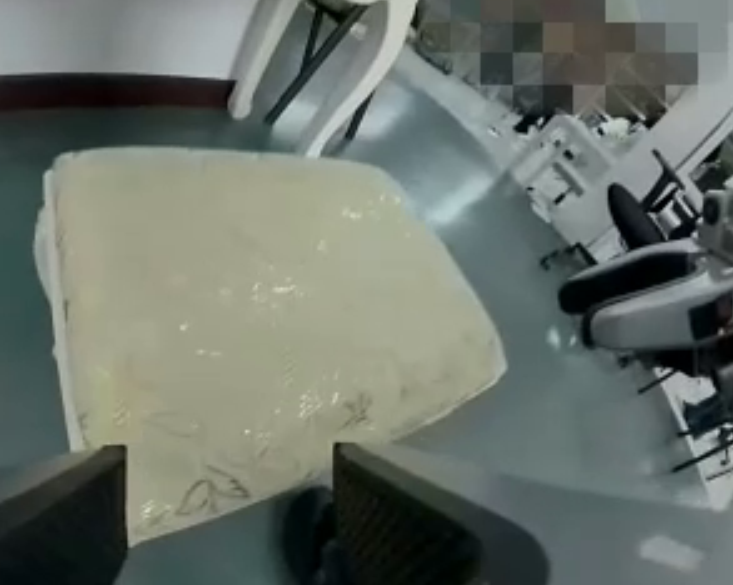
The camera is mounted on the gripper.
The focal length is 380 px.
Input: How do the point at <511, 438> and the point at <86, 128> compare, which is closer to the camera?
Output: the point at <86, 128>
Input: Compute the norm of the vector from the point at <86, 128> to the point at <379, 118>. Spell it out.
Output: one hundred thirty-four centimetres
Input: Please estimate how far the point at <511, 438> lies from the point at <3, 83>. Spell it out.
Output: one hundred fifty-three centimetres
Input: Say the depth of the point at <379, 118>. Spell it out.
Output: one hundred seventy-three centimetres
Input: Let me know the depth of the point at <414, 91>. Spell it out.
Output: two hundred thirty-nine centimetres
